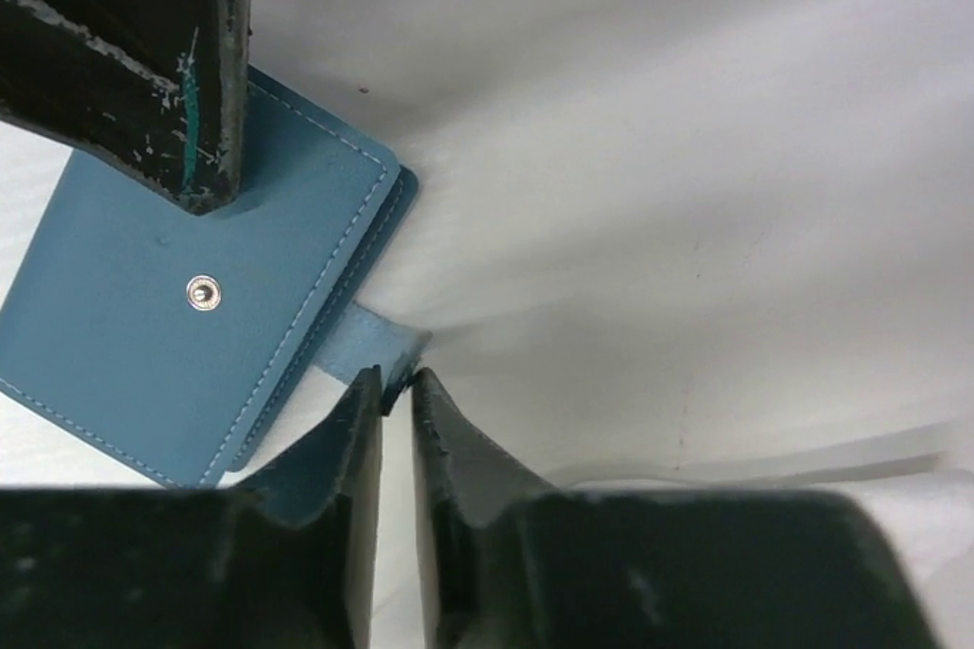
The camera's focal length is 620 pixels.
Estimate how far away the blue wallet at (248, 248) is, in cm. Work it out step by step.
Physical size ~ 10.4 cm
Endpoints: (127, 463), (326, 112)
Apparent size = sqrt((326 - 127)**2 + (463 - 112)**2) = 403 px
Distance from the camera = focal length * physical size / apparent size = 620 * 10.4 / 403 = 16.0 cm
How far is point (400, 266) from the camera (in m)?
0.171
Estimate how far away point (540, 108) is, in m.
0.159
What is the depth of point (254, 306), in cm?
15.1
